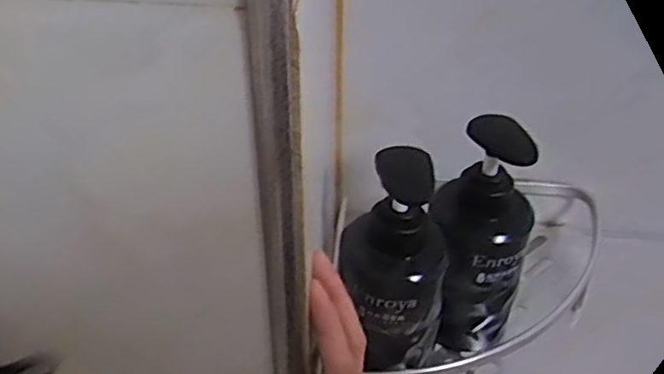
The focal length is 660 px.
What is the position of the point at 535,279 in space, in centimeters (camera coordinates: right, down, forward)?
(17.0, 7.7, 55.1)

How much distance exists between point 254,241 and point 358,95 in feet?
0.978

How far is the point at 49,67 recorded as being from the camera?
0.263m

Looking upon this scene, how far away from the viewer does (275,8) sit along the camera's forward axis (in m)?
0.233

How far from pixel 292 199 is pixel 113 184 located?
0.080m

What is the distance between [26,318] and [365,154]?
0.331m

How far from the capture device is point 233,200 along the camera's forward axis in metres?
0.288

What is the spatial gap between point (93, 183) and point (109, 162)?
1.6 centimetres

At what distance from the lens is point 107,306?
13.49 inches

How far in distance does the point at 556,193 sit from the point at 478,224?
0.607 ft

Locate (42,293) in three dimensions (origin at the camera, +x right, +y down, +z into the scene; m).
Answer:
(-0.148, 0.054, 0.339)

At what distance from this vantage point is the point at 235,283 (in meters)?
0.319

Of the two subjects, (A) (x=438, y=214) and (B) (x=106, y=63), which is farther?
(A) (x=438, y=214)

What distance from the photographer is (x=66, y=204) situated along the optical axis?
0.304 m

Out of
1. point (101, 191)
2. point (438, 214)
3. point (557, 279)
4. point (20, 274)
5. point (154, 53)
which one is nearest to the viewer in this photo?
point (154, 53)

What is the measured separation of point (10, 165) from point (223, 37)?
0.411ft

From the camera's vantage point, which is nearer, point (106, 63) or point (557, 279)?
point (106, 63)

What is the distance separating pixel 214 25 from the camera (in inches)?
9.39

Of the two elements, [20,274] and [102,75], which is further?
[20,274]

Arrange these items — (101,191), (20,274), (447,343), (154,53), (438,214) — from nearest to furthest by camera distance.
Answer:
(154,53) < (101,191) < (20,274) < (438,214) < (447,343)

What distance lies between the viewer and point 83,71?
26.1 cm

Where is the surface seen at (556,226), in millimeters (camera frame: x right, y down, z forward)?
(205, 36, 604)

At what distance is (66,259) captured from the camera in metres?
0.323
